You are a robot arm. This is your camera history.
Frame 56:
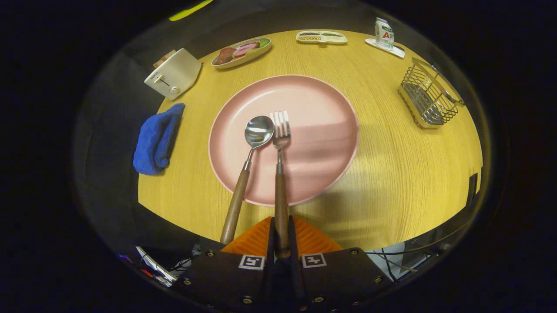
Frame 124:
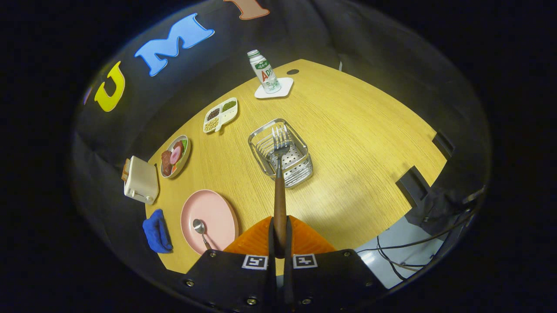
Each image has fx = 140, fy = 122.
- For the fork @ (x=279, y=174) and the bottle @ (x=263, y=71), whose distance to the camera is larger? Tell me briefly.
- the bottle
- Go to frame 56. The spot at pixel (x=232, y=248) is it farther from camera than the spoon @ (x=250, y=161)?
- Nope
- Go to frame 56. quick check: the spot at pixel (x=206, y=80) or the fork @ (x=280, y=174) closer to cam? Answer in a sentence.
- That would be the fork @ (x=280, y=174).
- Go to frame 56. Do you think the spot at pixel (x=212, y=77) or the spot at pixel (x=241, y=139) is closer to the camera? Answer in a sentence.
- The spot at pixel (x=241, y=139) is nearer the lens.
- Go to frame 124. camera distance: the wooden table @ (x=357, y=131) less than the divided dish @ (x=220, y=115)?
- Yep
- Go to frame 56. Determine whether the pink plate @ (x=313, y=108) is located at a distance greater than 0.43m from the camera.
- Nope
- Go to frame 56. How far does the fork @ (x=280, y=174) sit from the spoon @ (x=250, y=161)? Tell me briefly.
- Roughly 0.043m.
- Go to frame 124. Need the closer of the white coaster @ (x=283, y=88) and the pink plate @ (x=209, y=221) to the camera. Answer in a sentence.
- I'd say the pink plate.
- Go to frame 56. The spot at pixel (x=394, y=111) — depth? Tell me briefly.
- Roughly 0.148m.
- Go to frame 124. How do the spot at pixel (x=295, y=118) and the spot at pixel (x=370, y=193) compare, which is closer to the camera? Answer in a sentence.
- Pretty sure it's the spot at pixel (x=370, y=193).
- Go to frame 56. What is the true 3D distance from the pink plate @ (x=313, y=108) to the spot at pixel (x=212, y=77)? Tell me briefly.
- About 0.293m, straight-line.
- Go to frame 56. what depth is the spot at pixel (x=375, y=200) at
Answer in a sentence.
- It's roughly 0.139m from the lens.
